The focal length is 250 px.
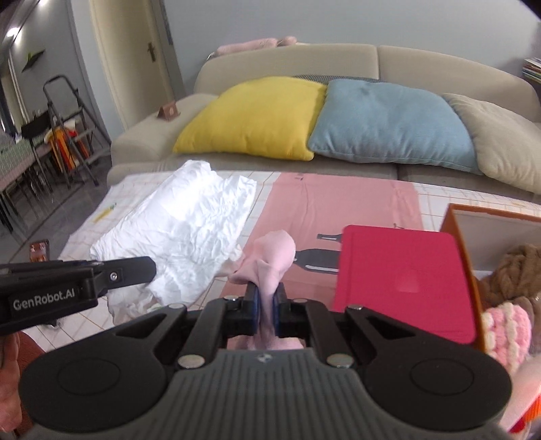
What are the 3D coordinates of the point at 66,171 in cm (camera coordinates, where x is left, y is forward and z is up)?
(203.4, 193.9, 58.4)

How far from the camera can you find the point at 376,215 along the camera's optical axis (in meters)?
0.406

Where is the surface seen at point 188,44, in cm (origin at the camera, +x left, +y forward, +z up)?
(49.4, 124.4, 116.7)

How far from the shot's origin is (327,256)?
0.359 meters

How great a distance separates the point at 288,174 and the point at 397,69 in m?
0.849

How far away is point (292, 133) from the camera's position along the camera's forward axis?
0.553 m

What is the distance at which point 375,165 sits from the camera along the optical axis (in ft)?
1.790

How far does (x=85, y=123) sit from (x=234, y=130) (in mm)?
2182

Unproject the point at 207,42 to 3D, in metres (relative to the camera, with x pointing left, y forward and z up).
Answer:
(0.357, 1.214, 1.131)

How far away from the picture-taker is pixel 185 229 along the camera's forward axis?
157 mm

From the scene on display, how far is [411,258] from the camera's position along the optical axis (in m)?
0.190

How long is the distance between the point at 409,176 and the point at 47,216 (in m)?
2.583

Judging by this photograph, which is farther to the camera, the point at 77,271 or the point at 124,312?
the point at 124,312

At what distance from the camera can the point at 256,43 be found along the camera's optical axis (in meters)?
1.116

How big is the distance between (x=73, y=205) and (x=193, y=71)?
4.748ft

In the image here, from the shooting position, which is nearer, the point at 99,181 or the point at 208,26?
the point at 208,26

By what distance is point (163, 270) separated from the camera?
148mm

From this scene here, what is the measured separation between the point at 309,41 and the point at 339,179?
103.7 centimetres

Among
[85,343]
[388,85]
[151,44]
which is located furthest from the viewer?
[151,44]

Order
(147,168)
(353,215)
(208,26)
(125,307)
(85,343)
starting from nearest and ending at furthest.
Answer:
(85,343) < (125,307) < (353,215) < (147,168) < (208,26)

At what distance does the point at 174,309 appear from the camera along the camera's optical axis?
3.34 inches

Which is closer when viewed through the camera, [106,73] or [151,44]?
[106,73]

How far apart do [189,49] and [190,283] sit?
66.04 inches
